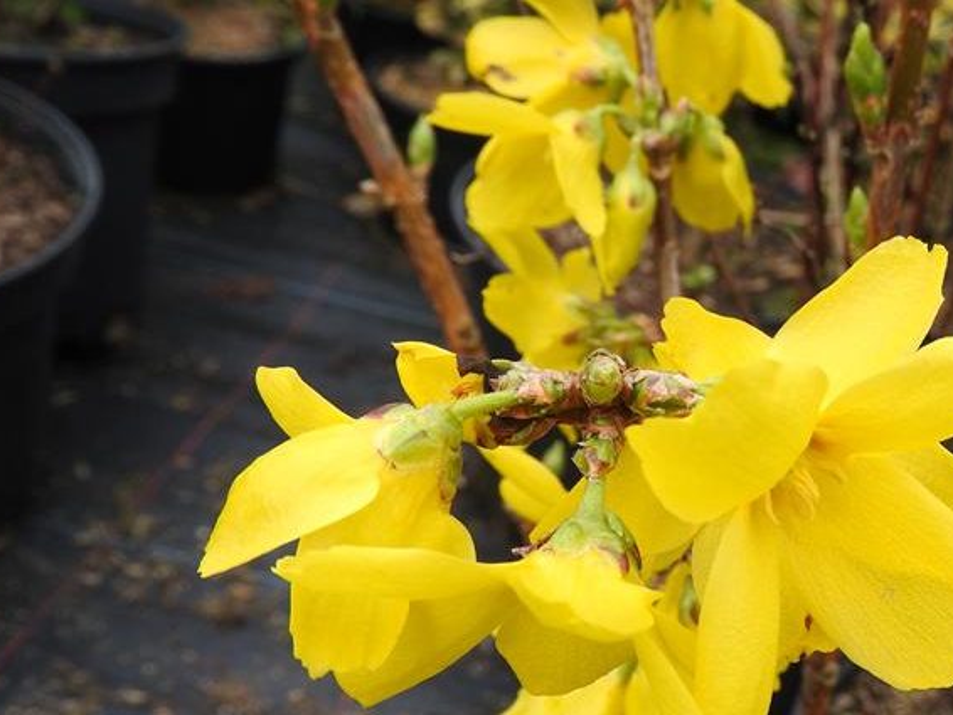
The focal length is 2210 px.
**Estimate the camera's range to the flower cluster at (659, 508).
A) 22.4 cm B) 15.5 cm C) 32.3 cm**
A) 22.4 cm

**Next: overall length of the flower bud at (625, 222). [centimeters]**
2.0 cm

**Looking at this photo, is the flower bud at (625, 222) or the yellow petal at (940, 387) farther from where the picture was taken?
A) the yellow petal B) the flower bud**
B) the flower bud

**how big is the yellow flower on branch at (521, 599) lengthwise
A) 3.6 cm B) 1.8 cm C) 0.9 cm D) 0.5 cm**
A) 3.6 cm

